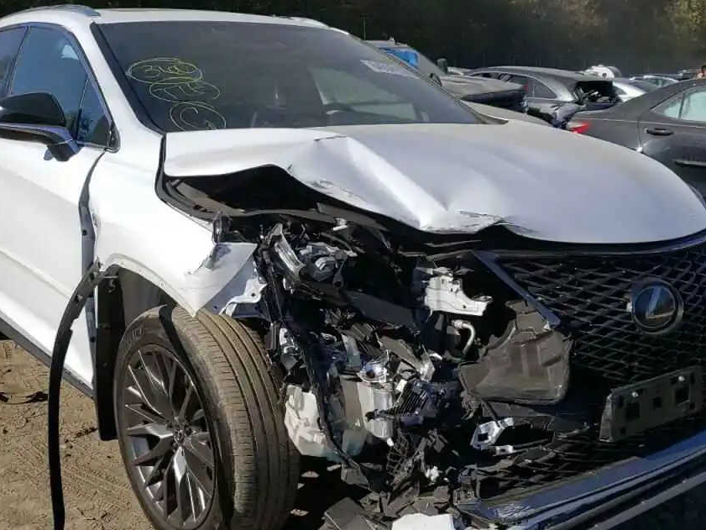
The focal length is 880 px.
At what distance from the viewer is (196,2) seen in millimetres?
27439

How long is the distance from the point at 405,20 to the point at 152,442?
36.0 m

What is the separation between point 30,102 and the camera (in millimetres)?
3174

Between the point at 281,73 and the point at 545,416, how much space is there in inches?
76.7

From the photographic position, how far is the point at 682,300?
2604 millimetres

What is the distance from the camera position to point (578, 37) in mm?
52530

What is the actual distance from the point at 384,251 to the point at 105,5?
83.5 feet

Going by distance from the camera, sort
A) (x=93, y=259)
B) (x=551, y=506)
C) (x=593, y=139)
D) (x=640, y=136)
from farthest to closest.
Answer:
(x=640, y=136), (x=593, y=139), (x=93, y=259), (x=551, y=506)

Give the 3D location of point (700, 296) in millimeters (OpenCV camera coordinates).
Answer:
(1043, 97, 2679)

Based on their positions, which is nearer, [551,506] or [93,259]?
[551,506]

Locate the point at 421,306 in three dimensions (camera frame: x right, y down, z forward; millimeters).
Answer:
(187, 112, 2401)

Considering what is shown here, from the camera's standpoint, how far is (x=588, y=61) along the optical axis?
53580mm

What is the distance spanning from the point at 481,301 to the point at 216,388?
78cm

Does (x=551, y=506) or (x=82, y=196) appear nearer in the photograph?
(x=551, y=506)

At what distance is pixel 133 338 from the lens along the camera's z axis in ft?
9.35

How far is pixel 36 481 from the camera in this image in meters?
3.41

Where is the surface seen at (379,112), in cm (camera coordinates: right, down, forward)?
(11, -63, 372)

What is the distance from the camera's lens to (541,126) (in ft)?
12.9

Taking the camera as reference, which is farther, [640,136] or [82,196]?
[640,136]

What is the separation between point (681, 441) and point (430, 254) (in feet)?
3.18

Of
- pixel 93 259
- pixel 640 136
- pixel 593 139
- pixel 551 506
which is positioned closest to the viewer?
pixel 551 506

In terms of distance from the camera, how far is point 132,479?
3.01 meters

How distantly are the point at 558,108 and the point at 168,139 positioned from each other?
8635 mm
